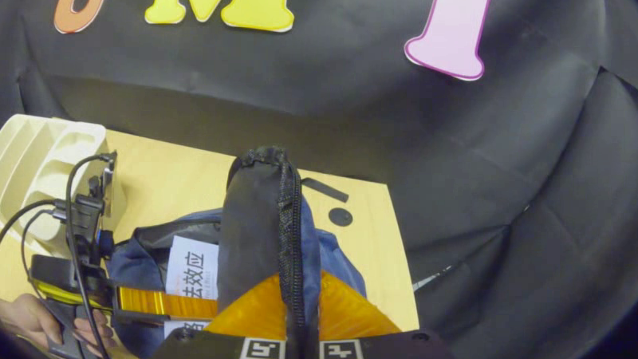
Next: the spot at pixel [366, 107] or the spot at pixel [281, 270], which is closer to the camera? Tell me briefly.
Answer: the spot at pixel [281, 270]
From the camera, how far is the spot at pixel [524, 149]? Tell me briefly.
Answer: Roughly 0.502 meters.
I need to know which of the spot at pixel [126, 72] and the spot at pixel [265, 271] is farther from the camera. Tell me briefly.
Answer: That would be the spot at pixel [126, 72].
